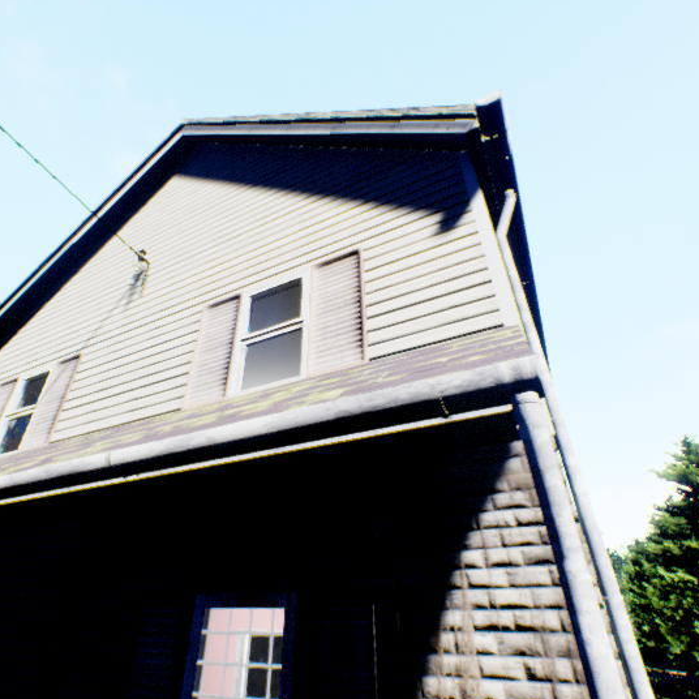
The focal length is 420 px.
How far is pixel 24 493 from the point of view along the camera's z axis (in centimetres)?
330

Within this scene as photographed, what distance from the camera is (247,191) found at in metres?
6.95

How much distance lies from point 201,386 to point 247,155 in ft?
15.8

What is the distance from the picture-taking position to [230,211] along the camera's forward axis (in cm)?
685

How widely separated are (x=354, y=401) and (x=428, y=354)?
1.31 m

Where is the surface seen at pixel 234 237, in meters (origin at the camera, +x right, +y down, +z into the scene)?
(-1.79, -1.73, 6.38)

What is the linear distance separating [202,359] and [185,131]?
6011mm

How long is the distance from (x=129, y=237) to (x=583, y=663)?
914 cm

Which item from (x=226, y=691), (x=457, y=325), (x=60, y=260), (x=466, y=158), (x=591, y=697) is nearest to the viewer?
(x=591, y=697)

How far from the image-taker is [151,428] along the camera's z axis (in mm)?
3919

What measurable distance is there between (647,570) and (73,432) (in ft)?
194

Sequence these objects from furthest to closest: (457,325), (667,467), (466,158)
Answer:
1. (667,467)
2. (466,158)
3. (457,325)

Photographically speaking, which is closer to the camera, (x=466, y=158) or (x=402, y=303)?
(x=402, y=303)

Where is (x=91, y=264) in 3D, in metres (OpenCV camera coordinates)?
(-5.36, -1.79, 8.43)

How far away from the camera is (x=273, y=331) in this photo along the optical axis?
496cm

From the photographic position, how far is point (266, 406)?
10.1 feet

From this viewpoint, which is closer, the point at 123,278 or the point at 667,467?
the point at 123,278

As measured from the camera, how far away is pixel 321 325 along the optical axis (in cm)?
458

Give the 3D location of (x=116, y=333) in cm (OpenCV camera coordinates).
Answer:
(-376, -27, 656)

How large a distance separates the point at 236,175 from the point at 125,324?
326 centimetres

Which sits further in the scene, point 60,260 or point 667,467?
point 667,467

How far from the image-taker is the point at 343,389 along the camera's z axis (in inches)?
110

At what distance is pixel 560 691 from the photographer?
2385mm
